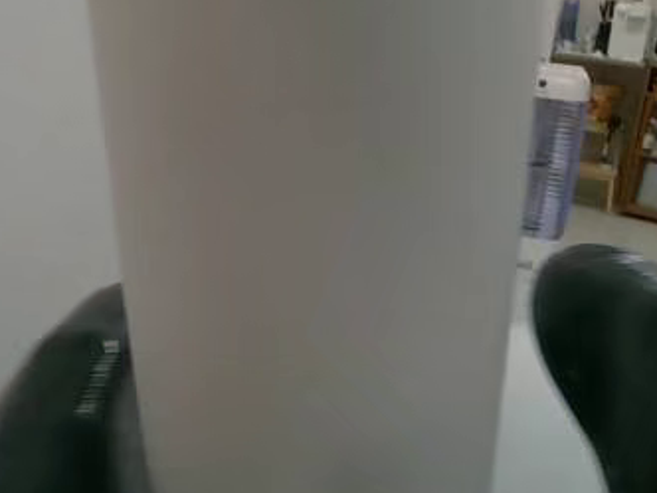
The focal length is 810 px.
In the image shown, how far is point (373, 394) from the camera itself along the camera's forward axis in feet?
0.208

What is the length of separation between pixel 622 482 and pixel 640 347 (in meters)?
0.013

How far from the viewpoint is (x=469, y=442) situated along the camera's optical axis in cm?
6.9

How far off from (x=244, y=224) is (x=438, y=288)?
1.6cm

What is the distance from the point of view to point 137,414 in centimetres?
7.0

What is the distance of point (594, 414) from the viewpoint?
88 mm

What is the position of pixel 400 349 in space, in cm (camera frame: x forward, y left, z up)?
(6.2, -0.5, -0.8)

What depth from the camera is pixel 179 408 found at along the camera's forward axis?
0.218ft

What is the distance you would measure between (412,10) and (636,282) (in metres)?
0.046

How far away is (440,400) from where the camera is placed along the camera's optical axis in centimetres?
6.6

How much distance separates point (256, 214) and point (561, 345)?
0.052 meters

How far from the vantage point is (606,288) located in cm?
8.9

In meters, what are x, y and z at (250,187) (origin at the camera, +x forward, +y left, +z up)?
(0.057, 0.006, 0.004)

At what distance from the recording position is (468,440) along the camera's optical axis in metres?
0.069

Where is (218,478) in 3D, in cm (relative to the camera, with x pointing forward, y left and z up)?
(6.8, 0.9, -1.9)

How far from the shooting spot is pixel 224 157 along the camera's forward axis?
0.185 feet

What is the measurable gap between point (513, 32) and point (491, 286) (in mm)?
20

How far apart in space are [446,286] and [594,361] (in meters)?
0.035
